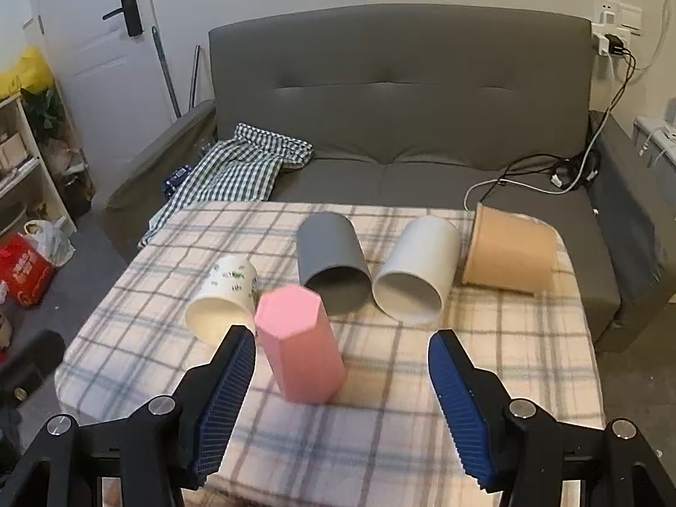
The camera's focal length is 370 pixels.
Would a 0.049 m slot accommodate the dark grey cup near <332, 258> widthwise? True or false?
False
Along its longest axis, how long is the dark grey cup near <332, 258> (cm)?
It's 11.2 cm long.
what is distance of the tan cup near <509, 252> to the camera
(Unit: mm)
Roughly 332 mm from the viewpoint.
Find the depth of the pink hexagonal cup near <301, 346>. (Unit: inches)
Depth: 10.1 in.
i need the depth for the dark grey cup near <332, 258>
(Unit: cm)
Roughly 34.7 cm.
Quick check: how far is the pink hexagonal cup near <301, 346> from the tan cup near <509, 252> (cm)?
Looks like 21.5 cm.
